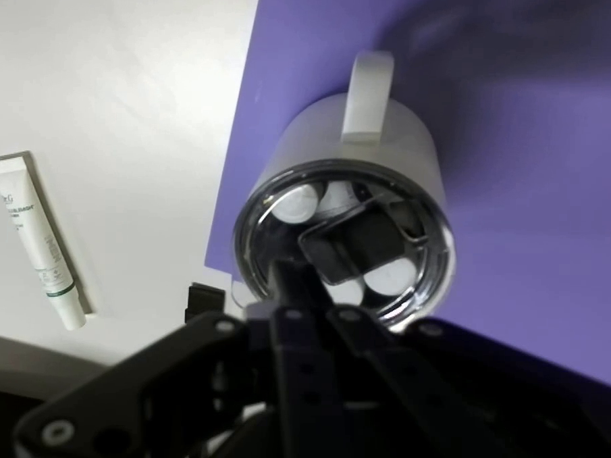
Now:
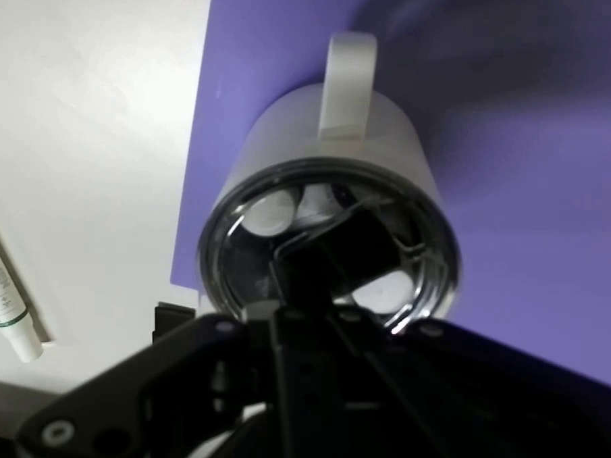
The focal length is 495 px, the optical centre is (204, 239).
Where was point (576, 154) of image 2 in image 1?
[579, 165]
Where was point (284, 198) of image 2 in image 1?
[309, 192]
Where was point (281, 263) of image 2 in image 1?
[303, 246]
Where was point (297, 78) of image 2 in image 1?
[327, 87]
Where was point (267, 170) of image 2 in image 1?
[296, 167]
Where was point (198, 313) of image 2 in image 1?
[229, 293]
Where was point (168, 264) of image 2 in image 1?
[203, 246]
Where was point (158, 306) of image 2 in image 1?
[191, 286]
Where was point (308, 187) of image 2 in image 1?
[331, 183]
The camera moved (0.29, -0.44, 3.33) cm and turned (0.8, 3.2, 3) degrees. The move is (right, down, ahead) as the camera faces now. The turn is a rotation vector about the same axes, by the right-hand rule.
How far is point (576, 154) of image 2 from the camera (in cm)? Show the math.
In image 1: (579, 165)
Lens distortion: small
Corrected for the turn = (579, 165) rotated by (-0.8, -3.2, -3) degrees = (533, 157)
Parallax in x = 533 − 576 = -43 px
Pixels from centre = 533 − 204 = 329 px
Depth = (focal length × move right − pixels from centre × move ahead) / parallax = (495 × 0.29 − 329 × 3.33) / (-43) = (143.55 − 1095.57) / (-43) = -952.02 / (-43) = 22.1 cm
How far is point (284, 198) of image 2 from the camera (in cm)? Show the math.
In image 1: (309, 192)
Lens distortion: small
Corrected for the turn = (309, 192) rotated by (-0.8, -3.2, -3) degrees = (278, 195)
Parallax in x = 278 − 284 = -6 px, too small to triangulate
Depth ≈ 16.5 cm
